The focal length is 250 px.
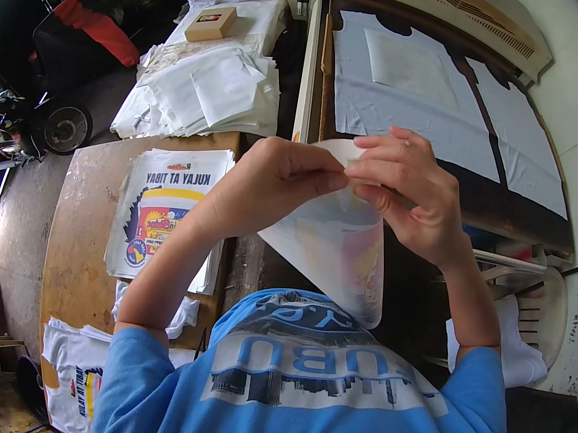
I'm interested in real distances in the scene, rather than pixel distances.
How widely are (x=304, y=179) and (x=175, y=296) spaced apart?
7.93 inches

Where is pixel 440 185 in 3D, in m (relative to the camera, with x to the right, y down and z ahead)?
(0.112, -0.025, 0.163)

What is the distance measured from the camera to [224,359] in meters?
0.218

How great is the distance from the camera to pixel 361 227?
0.240 metres

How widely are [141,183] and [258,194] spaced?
674mm

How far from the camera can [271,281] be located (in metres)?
1.300

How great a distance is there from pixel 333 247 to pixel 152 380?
225 mm

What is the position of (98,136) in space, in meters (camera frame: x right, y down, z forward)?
(-1.799, -0.830, 1.838)

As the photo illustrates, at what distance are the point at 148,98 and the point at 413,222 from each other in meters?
1.027

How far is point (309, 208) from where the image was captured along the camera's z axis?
9.50 inches

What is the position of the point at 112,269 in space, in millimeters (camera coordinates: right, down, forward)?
(-516, 145, 599)

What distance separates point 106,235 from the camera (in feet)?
2.179

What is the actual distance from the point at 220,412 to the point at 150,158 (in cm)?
77.3

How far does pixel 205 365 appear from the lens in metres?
0.209

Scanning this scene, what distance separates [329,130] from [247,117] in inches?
12.71

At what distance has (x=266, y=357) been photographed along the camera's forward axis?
0.224m

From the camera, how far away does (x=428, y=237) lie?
185mm

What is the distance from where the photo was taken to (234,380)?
0.188m
